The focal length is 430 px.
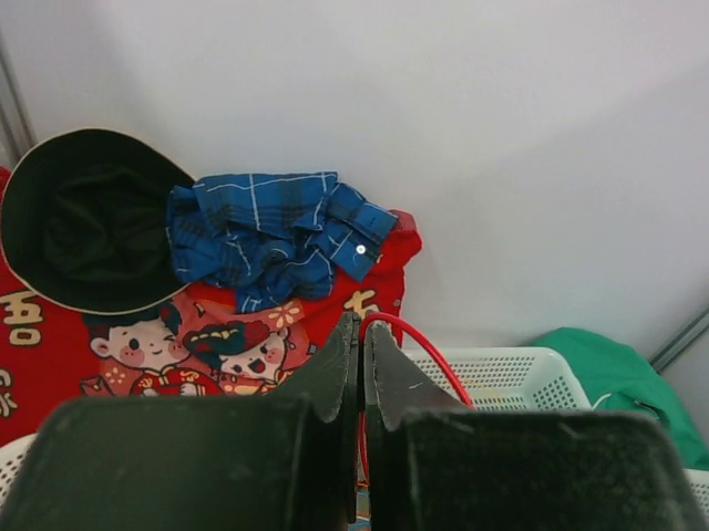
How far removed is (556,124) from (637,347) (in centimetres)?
59.3

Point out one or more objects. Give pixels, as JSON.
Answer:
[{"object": "thin red cable", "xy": [432, 349]}]

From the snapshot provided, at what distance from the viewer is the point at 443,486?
30mm

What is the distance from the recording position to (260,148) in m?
0.64

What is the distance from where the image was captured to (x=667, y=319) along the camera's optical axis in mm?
873

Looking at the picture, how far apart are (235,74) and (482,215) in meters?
0.43

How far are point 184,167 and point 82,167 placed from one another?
134 mm

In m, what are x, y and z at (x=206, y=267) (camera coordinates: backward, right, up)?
(-0.602, -0.214, -0.001)

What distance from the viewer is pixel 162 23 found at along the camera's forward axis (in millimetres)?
530

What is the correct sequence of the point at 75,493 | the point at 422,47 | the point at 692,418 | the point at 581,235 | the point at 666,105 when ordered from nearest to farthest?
the point at 75,493, the point at 422,47, the point at 666,105, the point at 581,235, the point at 692,418

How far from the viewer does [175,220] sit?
2.039 feet

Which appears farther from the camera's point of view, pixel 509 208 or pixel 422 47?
pixel 509 208

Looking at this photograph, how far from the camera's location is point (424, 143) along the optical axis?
63.4cm

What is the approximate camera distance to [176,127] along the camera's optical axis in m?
0.62

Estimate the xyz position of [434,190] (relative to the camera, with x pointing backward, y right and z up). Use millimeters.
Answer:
(-686, 118, 119)

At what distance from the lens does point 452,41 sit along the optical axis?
0.55 meters

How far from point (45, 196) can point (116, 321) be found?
0.19 meters

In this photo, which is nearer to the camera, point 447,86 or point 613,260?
point 447,86
